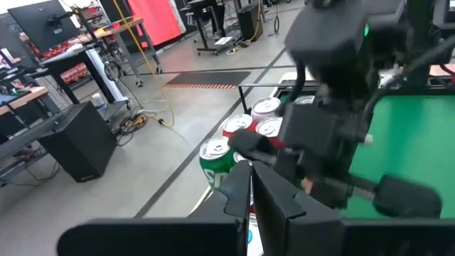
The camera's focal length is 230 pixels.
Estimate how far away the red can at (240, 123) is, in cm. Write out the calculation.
Actual size ≈ 5.4 cm
Edges: (222, 128), (252, 120)
Apparent size = √((252 − 222)² + (128 − 120)²) = 31 px
Depth = focal length × actual size / apparent size = 230 × 5.4 / 31 = 40.1 cm
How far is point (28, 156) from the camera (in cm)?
248.6
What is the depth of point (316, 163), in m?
0.200
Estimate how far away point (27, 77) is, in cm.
248.2
